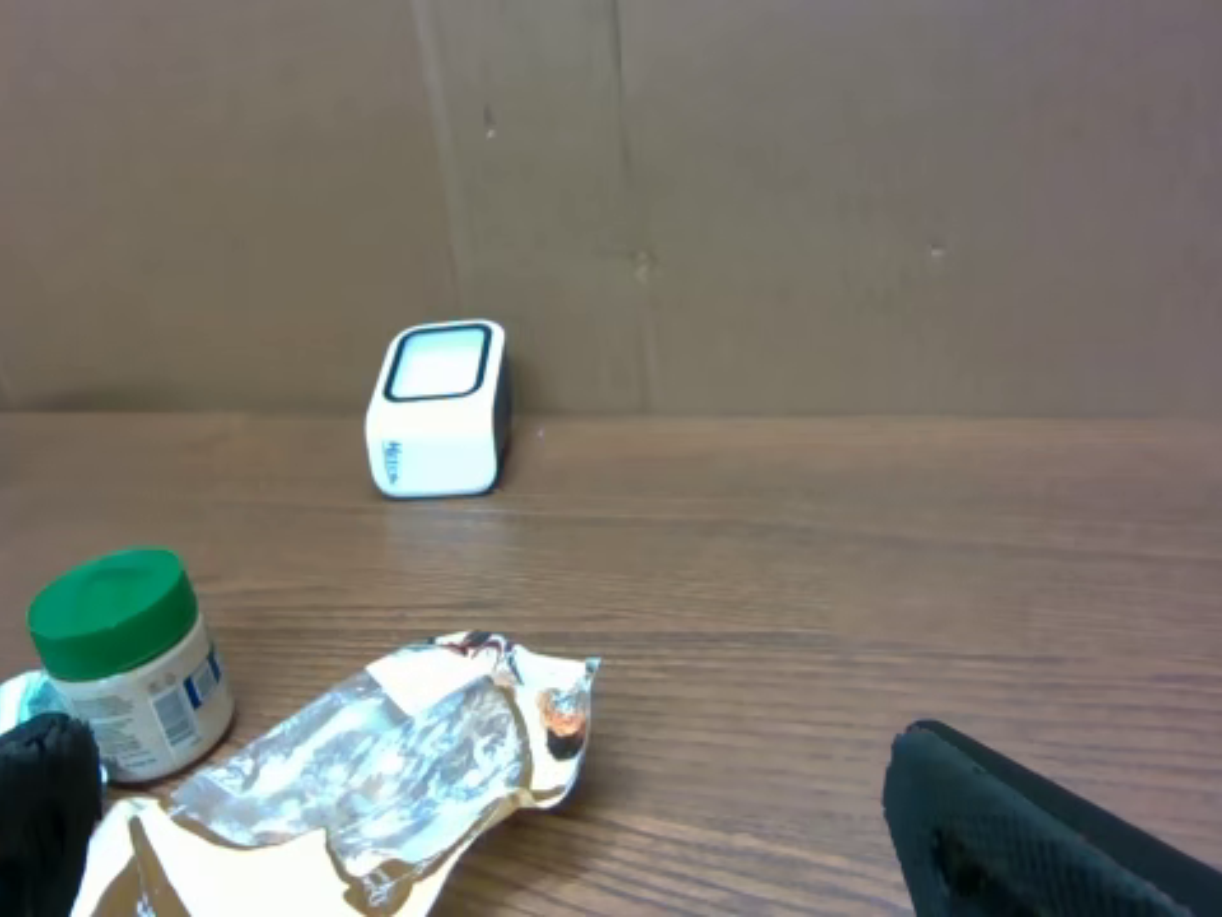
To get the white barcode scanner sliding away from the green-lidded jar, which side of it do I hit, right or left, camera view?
left
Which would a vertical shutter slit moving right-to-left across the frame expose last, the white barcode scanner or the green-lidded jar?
the green-lidded jar
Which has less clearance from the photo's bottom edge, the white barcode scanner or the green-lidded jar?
the green-lidded jar
